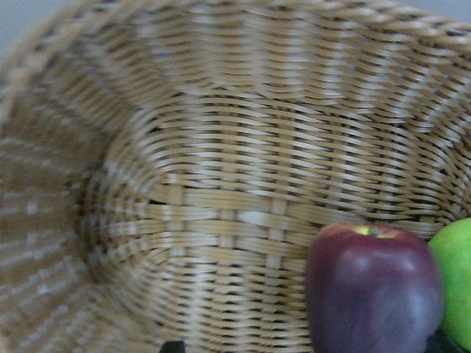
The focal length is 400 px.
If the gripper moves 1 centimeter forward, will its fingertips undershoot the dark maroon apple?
yes
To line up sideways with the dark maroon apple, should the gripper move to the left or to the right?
right
